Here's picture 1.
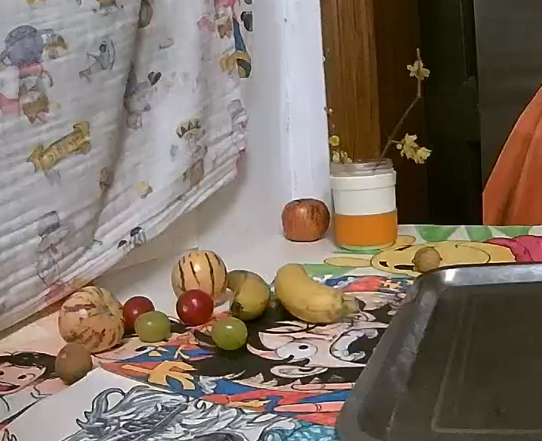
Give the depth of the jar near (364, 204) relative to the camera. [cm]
67.3
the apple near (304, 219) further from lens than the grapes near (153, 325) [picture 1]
Yes
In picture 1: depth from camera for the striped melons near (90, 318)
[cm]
39.7
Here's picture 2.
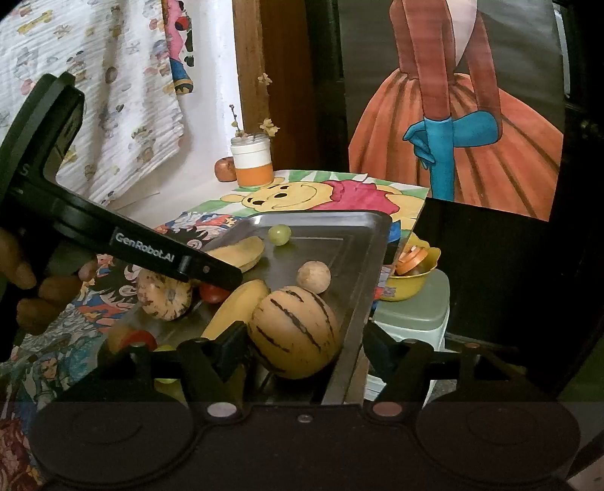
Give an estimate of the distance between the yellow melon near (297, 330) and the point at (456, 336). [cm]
94.6
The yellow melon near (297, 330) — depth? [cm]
12.5
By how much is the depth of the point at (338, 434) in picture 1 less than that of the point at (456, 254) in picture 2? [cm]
48.1
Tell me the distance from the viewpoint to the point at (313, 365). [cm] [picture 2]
12.7
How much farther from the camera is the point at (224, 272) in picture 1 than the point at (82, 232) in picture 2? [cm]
39.7
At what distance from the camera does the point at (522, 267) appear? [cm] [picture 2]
63.9
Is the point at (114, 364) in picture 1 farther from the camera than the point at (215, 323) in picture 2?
Yes
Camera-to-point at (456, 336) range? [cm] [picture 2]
86.7
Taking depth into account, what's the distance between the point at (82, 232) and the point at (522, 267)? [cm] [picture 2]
90.7
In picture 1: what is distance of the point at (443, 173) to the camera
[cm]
94.0
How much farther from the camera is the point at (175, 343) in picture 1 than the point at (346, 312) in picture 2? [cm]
21.2
